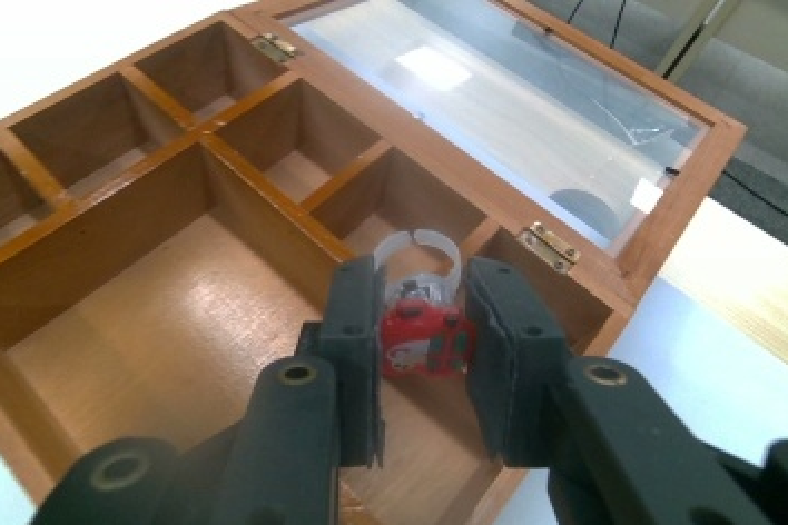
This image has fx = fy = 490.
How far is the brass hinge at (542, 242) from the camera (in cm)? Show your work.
True size ≈ 2.5 cm
Opposite edges: (526, 229), (573, 266)
Size in the image = sqrt((573 - 526)^2 + (266 - 229)^2) = 60 px
Distance = focal length * true size / size in the image = 490 * 2.5 / 60 = 20.4 cm
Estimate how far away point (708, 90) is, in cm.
148.4
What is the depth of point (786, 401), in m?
0.236
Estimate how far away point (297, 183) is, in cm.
27.3
